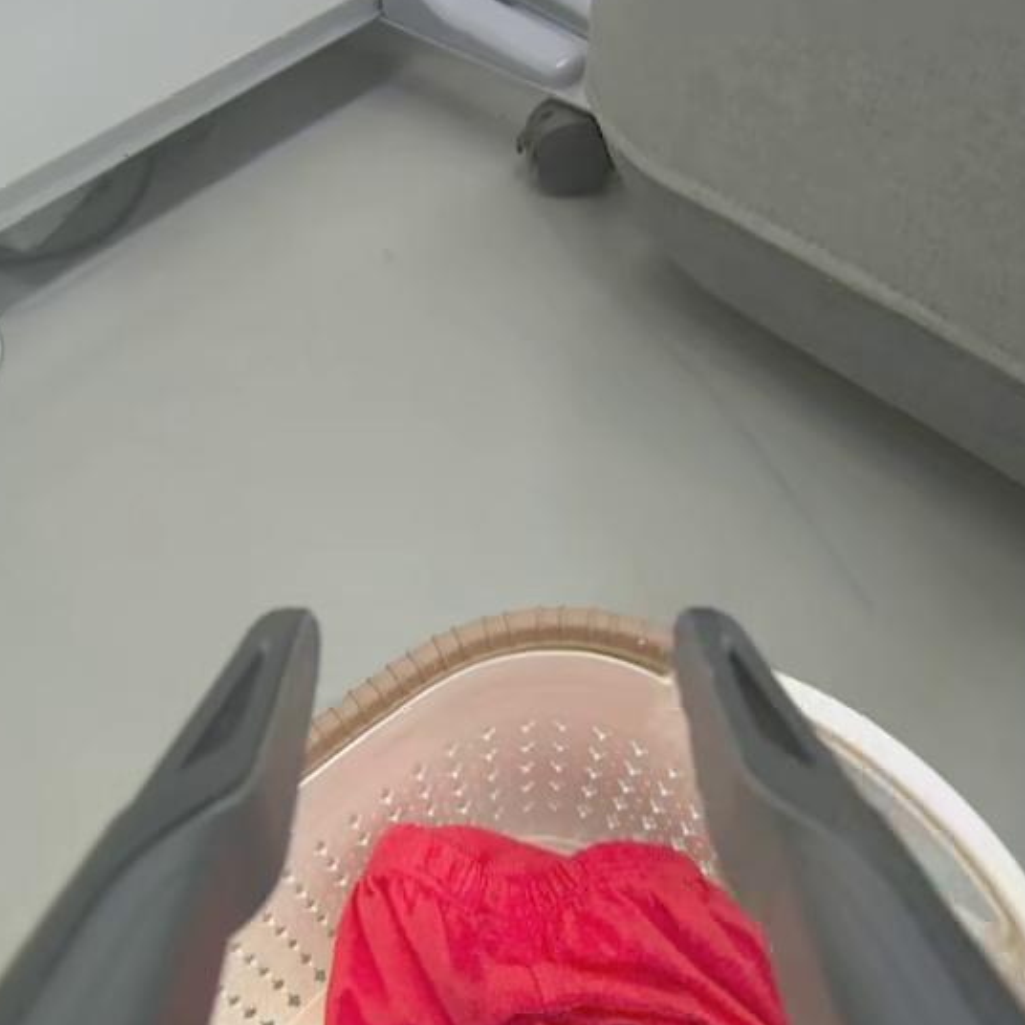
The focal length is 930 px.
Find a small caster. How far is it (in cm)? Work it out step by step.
Location: (565, 148)
Opposite edges: (541, 104), (585, 193)
Apparent size = √((585 − 541)² + (193 − 104)²) = 99 px
Physical size ≈ 6.0 cm
Depth = focal length × physical size / apparent size = 930 × 6.0 / 99 = 56.4 cm
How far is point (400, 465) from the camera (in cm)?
49.2
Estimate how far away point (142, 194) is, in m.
0.601
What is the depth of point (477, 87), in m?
0.662
